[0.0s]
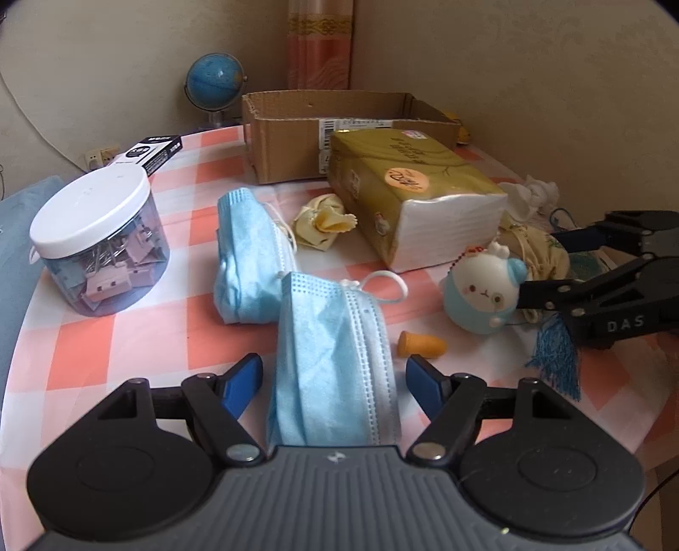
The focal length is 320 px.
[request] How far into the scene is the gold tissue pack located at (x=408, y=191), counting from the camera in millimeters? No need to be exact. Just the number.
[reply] 184
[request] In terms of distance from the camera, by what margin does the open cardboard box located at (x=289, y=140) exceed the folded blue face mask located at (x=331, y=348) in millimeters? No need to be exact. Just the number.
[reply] 130
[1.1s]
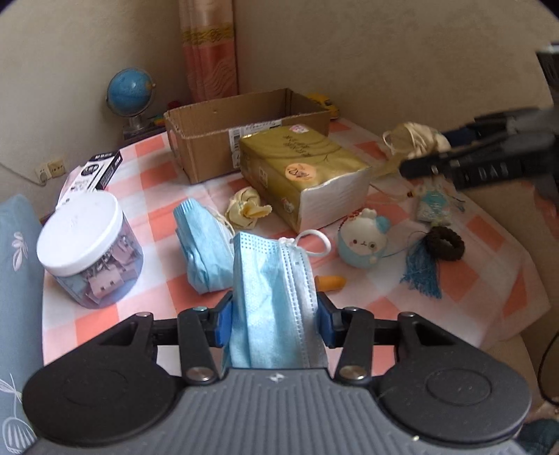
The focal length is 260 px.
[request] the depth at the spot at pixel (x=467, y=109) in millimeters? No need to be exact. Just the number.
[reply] 269
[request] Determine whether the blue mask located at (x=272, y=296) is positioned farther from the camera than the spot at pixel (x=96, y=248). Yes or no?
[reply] No
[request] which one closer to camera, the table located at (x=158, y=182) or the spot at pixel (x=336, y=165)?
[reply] spot at pixel (x=336, y=165)
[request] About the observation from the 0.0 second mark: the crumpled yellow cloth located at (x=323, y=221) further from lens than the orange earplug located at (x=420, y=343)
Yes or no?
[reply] Yes
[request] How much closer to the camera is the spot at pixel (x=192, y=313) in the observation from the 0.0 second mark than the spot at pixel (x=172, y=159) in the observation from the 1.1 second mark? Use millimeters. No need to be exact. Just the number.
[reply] 199
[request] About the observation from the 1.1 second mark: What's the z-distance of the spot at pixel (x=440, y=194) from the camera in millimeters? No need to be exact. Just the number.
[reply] 276
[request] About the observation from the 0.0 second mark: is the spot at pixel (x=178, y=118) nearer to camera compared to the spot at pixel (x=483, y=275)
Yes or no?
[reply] No
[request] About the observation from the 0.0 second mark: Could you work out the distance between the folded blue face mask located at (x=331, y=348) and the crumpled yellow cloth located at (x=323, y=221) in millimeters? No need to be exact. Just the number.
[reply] 101
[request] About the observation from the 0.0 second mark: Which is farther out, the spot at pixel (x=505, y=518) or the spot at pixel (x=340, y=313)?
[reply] spot at pixel (x=340, y=313)
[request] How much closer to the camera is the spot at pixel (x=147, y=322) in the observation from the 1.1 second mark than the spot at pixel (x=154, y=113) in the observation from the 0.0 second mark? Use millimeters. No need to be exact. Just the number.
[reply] 863
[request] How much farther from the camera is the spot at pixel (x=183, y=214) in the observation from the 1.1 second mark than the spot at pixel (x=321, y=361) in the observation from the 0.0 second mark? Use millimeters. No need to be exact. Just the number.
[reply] 92
